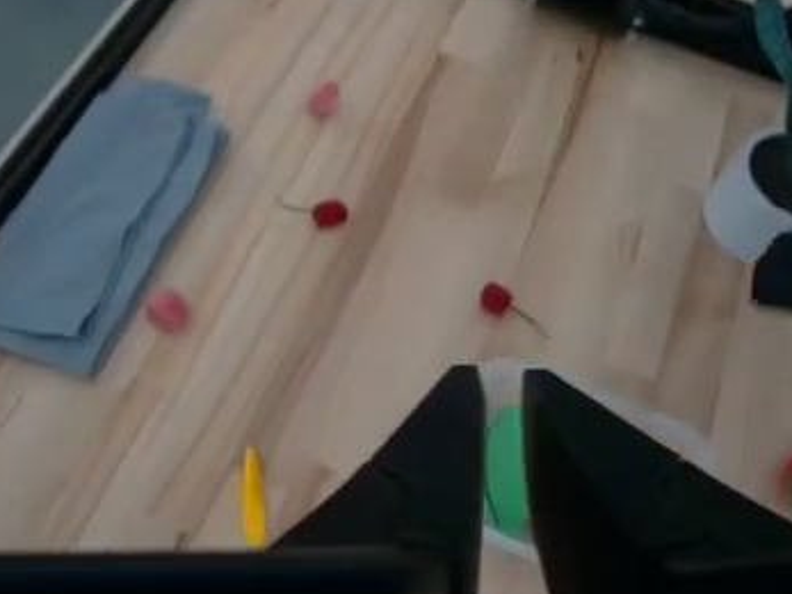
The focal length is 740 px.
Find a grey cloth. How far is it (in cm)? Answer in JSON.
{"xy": [46, 304], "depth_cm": 53.6}
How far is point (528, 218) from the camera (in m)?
0.635
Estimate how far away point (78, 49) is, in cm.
171.3
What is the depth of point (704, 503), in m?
0.066
